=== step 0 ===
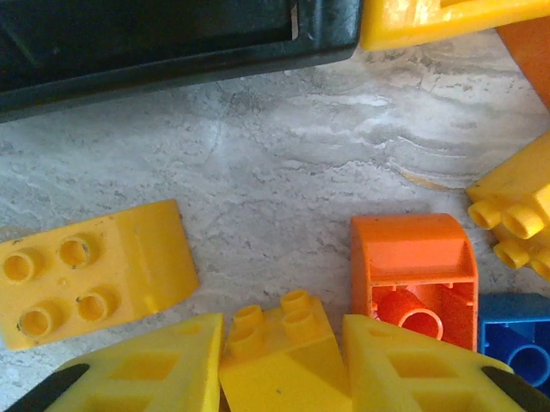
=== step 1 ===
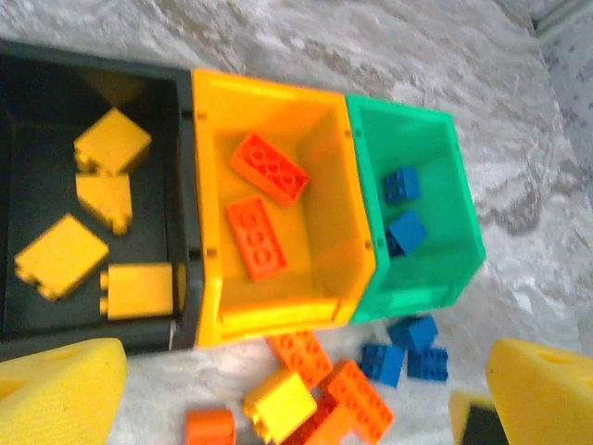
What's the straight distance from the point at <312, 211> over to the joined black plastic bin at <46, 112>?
My estimate is 211 mm.

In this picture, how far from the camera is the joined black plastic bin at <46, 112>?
Somewhere near 247 mm.

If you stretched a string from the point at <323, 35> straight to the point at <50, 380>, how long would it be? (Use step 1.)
It's about 422 mm.

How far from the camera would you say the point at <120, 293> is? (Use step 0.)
Its depth is about 96 mm.

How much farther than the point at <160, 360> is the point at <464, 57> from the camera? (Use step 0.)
It's 40 mm deeper.

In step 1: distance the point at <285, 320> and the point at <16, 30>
296 mm

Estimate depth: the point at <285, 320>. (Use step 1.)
Estimated at 267 mm.

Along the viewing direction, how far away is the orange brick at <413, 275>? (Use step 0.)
Depth: 95 mm.

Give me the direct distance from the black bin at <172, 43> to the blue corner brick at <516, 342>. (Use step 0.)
Best guess: 122 mm.

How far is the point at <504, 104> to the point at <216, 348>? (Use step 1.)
roughly 526 mm

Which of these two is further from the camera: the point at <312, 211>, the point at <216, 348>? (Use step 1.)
I think the point at <312, 211>.

